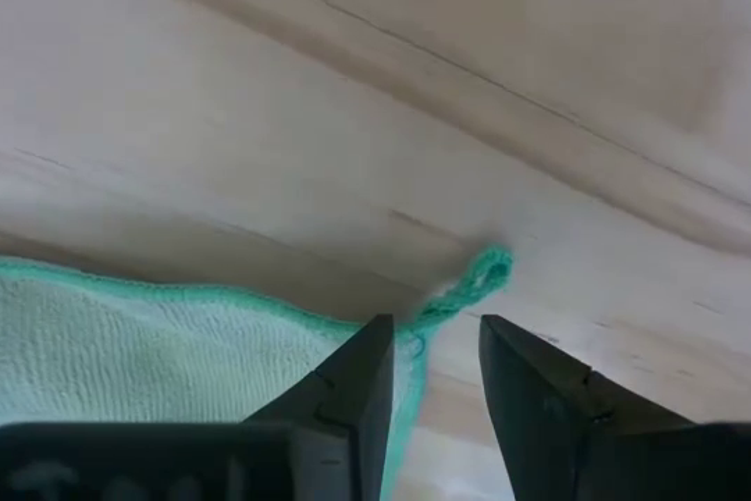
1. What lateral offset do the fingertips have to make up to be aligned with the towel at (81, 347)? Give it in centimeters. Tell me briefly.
Looks like 10.4 centimeters to the left.
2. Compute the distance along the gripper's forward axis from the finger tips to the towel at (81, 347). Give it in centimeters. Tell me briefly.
Around 2.0 centimeters forward.
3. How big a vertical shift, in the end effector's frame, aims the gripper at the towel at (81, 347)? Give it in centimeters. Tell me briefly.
Looks like 1.7 centimeters down.
